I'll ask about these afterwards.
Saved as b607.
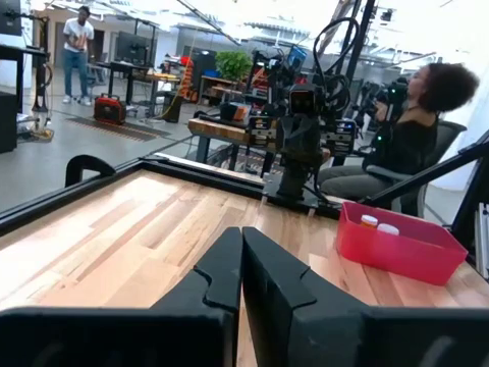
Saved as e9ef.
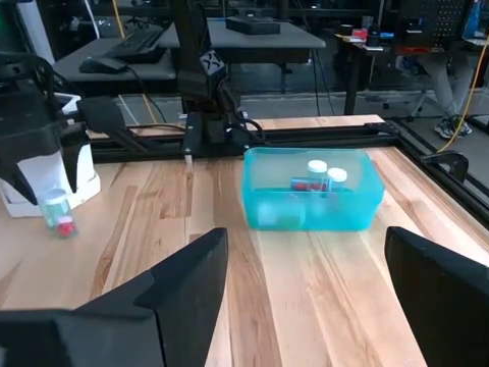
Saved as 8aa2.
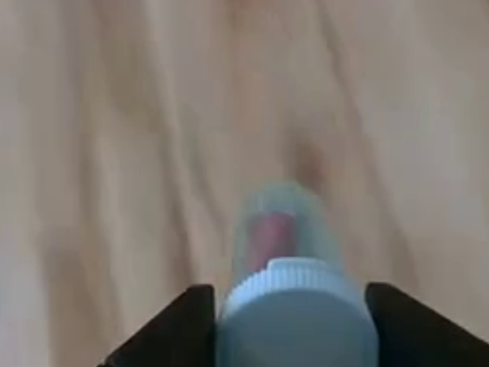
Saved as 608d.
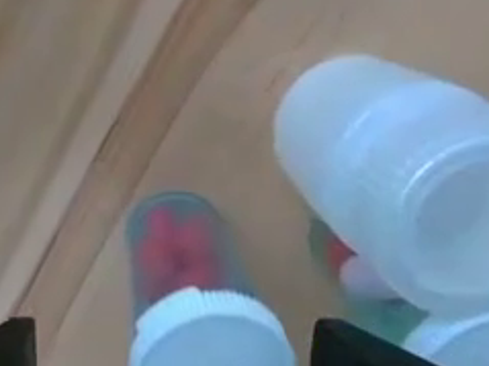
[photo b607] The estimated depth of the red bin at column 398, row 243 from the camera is 557 mm.
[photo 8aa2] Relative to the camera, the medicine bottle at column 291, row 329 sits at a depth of 92 mm.
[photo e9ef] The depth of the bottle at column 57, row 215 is 415 mm.
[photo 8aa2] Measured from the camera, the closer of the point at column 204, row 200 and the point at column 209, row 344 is the point at column 209, row 344.
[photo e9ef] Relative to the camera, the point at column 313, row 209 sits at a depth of 411 mm.
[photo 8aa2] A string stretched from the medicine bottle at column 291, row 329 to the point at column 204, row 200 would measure 226 mm.
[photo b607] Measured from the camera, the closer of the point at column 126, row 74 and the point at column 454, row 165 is the point at column 454, row 165.
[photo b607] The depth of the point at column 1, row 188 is 2340 mm.
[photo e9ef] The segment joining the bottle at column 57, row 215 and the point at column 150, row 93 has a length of 575 mm.
